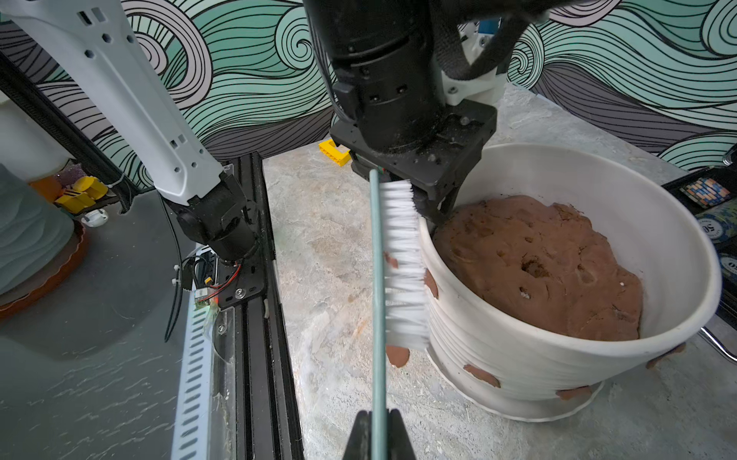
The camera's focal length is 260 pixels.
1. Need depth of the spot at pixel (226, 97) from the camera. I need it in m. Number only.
0.565
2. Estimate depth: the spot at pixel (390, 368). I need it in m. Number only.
0.302
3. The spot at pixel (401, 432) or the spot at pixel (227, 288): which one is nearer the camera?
spot at pixel (401, 432)
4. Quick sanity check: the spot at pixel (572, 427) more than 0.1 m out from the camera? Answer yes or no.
yes
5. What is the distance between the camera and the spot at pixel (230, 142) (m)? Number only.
0.616
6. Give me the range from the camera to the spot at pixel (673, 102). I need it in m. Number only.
0.457
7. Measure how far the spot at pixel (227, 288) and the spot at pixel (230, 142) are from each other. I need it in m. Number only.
0.384
